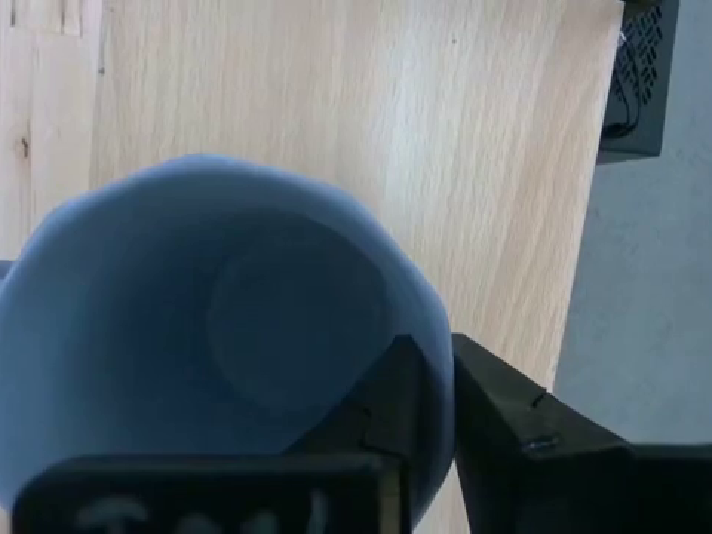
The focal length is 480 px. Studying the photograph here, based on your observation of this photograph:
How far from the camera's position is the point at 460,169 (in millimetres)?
193

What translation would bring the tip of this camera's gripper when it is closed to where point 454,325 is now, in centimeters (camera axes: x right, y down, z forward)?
(2.6, 0.6, 9.4)

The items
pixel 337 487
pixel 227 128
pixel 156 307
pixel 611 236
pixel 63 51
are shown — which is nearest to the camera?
pixel 337 487

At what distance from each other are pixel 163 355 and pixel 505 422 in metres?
0.107

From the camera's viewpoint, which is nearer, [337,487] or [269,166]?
[337,487]

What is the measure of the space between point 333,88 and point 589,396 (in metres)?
1.411

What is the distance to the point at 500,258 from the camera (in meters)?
0.201

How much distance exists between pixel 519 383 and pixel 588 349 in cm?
140.7

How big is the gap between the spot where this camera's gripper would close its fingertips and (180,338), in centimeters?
7.9

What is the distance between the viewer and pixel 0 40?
29.7 centimetres

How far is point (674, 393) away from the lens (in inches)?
54.41

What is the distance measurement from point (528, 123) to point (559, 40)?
36 millimetres

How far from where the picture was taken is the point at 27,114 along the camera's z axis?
304 mm

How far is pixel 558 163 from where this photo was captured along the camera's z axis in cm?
19.8

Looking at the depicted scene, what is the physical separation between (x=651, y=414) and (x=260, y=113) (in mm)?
1588

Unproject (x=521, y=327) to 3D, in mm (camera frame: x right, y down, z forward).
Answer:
(72, 26, 206)

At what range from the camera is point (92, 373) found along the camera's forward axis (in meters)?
0.119

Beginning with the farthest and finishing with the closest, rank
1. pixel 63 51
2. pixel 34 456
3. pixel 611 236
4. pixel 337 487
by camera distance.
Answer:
pixel 611 236
pixel 63 51
pixel 34 456
pixel 337 487

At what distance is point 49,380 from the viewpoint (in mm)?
107

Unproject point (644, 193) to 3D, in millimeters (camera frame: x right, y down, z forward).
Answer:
(794, -202, 1284)

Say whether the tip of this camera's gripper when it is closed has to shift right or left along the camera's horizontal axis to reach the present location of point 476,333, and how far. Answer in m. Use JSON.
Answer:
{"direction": "right", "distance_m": 0.036}

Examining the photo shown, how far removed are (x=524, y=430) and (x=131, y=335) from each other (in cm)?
10.5

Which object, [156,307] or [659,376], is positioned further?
[659,376]

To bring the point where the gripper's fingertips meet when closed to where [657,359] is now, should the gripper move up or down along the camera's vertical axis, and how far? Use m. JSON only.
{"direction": "down", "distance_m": 0.252}

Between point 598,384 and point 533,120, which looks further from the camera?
point 598,384

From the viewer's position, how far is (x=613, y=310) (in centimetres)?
131.5

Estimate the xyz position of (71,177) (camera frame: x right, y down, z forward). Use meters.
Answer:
(-0.179, -0.057, 0.312)
